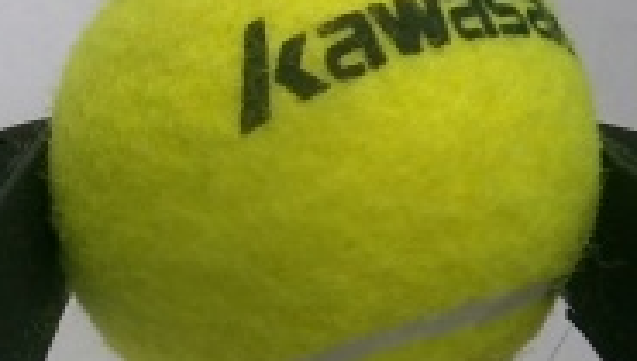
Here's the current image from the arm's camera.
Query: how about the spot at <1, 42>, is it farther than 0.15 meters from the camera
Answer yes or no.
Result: Yes
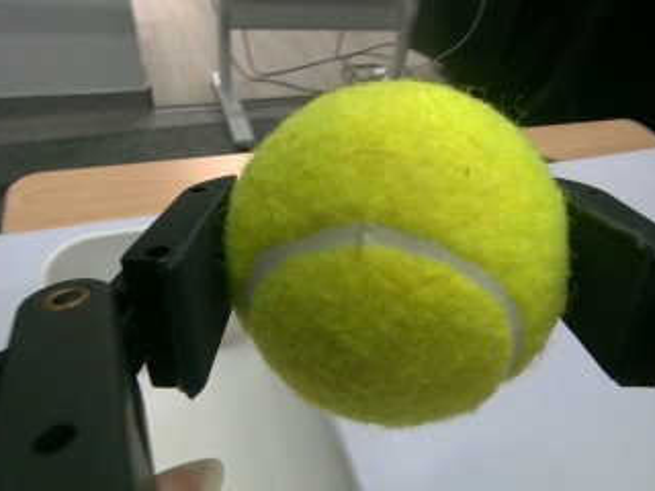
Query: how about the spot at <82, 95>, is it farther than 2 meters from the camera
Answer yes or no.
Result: No
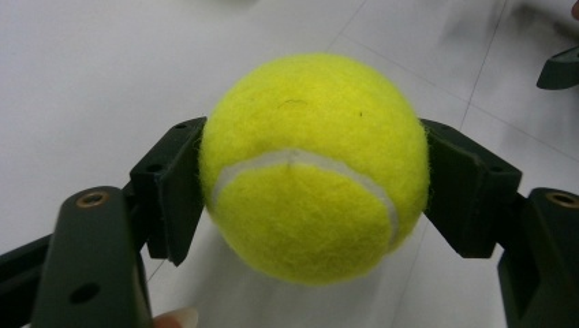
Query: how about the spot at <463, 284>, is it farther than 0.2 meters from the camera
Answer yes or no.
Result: No
